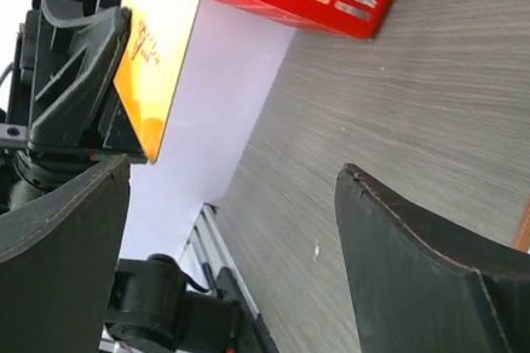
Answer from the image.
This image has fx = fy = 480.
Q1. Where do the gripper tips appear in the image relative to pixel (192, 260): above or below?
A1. Above.

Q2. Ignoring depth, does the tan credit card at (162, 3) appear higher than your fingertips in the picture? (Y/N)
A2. Y.

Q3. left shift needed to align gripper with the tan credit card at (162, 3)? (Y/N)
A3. Y

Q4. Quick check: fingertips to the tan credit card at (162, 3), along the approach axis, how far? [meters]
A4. 0.043 m.

